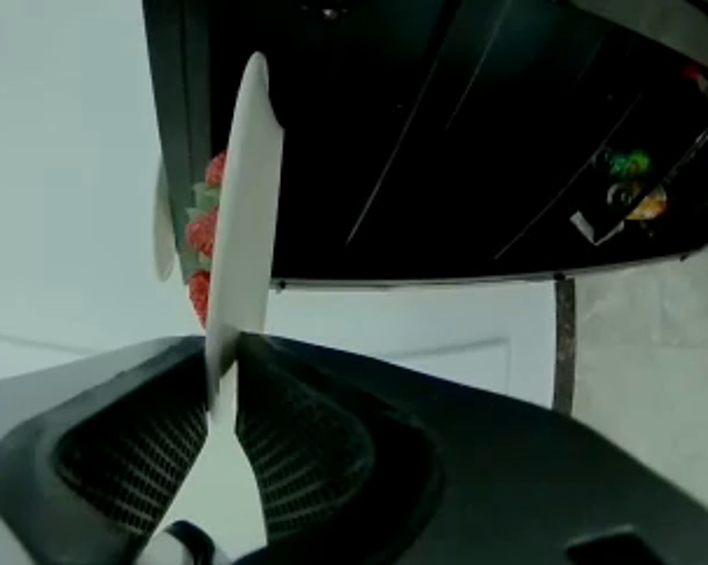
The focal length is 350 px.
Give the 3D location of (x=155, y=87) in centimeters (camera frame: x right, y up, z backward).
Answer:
(-10.2, 10.1, -14.6)

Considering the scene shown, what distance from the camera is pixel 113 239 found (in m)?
0.660

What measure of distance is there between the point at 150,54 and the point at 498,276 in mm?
459

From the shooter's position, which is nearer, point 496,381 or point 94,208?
point 94,208

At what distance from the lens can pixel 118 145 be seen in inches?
25.06

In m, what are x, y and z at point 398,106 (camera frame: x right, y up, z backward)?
(0.039, 0.126, -0.247)

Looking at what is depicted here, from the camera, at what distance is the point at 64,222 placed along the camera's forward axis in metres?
0.616

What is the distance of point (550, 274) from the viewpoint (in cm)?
51.7

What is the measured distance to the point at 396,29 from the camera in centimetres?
18.4

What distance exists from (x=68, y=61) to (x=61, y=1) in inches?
8.70

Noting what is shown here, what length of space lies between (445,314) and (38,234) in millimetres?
989

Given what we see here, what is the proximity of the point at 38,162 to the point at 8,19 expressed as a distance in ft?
1.619

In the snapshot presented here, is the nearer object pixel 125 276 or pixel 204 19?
pixel 204 19

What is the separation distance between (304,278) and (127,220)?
0.529 meters

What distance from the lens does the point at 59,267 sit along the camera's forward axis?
24.57 inches

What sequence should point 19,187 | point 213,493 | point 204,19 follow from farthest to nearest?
point 213,493, point 19,187, point 204,19

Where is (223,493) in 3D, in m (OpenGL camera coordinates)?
(-0.289, -0.559, -0.864)

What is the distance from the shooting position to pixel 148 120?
2.139 ft

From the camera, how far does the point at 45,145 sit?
22.65 inches

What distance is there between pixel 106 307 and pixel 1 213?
361 mm

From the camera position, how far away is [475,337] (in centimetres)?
95.9

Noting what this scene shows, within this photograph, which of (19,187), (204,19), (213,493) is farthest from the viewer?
(213,493)

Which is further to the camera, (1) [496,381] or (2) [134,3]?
(1) [496,381]
